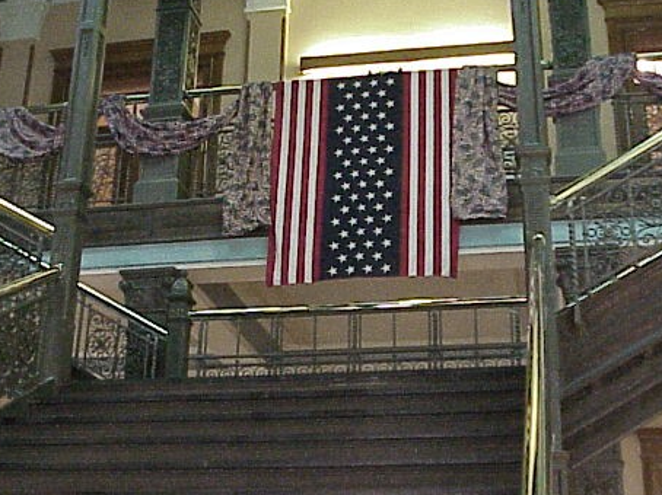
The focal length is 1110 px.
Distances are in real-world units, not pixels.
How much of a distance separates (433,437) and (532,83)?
2321mm

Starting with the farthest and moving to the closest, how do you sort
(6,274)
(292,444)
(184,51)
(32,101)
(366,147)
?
(32,101), (184,51), (366,147), (6,274), (292,444)

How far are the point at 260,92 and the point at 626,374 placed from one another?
447 cm

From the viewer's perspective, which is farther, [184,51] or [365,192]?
[184,51]

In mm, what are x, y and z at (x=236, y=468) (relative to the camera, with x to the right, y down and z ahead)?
(-426, 1001, 4992)

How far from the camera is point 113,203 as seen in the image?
1098cm

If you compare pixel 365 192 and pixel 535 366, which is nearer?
pixel 535 366

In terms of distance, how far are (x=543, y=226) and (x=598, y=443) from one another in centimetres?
122

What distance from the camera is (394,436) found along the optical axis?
16.8 ft

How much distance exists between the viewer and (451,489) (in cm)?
455

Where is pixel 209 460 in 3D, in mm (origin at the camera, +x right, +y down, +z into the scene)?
(-559, 981, 5057)

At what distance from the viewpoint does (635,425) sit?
596 cm

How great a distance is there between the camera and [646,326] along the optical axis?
5.81m

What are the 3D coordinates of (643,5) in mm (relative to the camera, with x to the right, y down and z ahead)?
(3428, -2664, 12371)

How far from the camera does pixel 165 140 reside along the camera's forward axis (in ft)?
31.6

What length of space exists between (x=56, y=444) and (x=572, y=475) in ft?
12.9

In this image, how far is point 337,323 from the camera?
13.2m

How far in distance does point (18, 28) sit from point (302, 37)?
3.61 meters

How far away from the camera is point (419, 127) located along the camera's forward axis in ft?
28.5

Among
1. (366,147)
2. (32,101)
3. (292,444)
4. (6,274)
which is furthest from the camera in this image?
(32,101)

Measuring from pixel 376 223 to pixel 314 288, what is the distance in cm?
413

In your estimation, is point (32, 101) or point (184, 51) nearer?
point (184, 51)

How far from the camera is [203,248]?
930 centimetres
